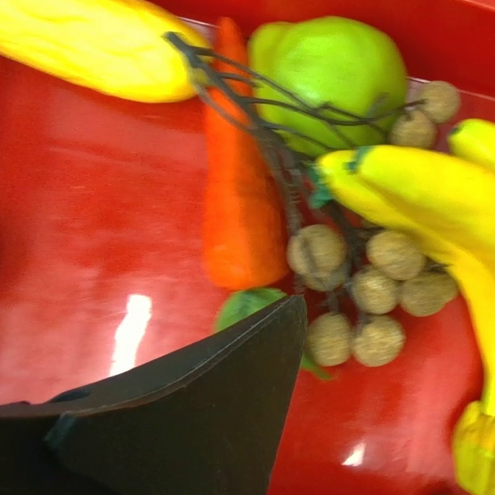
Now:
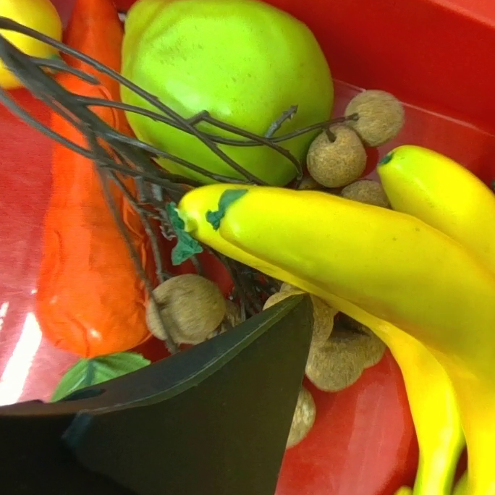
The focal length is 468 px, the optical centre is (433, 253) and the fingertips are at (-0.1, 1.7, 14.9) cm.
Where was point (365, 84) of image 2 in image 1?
[429, 76]
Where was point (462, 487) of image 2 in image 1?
out of view
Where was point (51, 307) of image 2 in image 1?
[213, 255]
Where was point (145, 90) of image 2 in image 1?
[285, 90]
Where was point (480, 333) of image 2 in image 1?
out of view
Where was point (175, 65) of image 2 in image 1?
[300, 71]
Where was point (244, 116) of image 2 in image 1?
[349, 105]
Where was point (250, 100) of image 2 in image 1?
[352, 92]
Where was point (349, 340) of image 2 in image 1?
[433, 276]
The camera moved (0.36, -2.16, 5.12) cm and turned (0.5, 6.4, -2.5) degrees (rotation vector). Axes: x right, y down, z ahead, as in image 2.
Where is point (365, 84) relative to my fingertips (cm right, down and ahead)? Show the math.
In image 1: (429, 76)
Lens distortion: small
Corrected for the turn = (429, 76) rotated by (-0.5, -6.4, 2.5) degrees = (384, 78)
Parallax in x = 384 - 365 = 19 px
Pixels from centre = 384 - 433 = -49 px
Depth = (focal length · move right - pixels from centre · move ahead) / parallax = (468 · 0.36 - (-49) · 5.12) / 19 = (168.48 - (-250.88)) / 19 = 419.36 / 19 = 22.1 cm
Right of the camera = (x - centre x) · depth / focal length = (365 - 433) · 22.1 / 468 = -3.2 cm
Down from the camera = (y - centre y) · depth / focal length = (84 - 253) · 22.1 / 468 = -8.0 cm
From the fingertips = (right, down, depth) - fingertips = (-3.2, -8.0, 22.1) - (-0.1, 1.7, 14.9) = (-3.1, -9.7, 7.2) cm
Is that point where the fingertips would close? no
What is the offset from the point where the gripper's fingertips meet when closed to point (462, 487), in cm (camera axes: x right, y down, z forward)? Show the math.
In image 1: out of view, so can't triangulate
Depth ≈ 19.5 cm
Right of the camera = (x - centre x) · depth / focal length = (462 - 433) · 19.5 / 468 = 1.2 cm
Down from the camera = (y - centre y) · depth / focal length = (487 - 253) · 19.5 / 468 = 9.8 cm
From the fingertips = (right, down, depth) - fingertips = (1.2, 9.8, 19.5) - (-0.1, 1.7, 14.9) = (1.3, 8.1, 4.6) cm
Is that point where the fingertips would close? no
